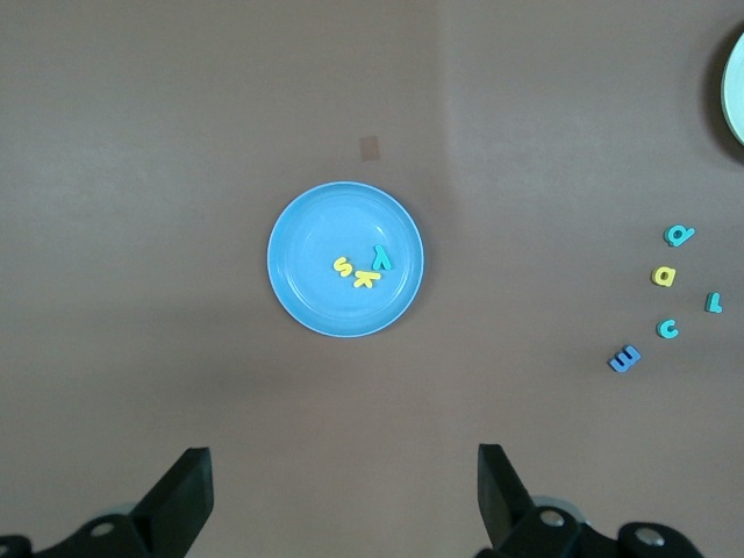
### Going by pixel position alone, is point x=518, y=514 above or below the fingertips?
below

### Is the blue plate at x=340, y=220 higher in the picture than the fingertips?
yes

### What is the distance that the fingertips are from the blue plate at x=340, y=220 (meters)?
0.443 meters

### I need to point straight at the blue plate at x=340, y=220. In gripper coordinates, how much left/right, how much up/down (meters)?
0.036 meters to the left, then 0.107 meters up

